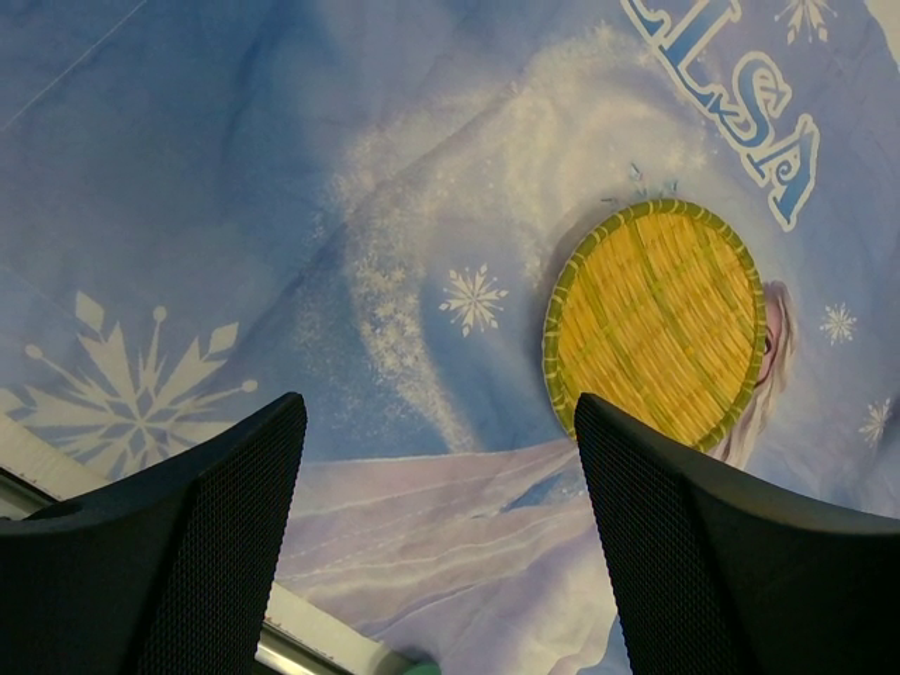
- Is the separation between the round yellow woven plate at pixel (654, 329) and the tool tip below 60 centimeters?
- Yes
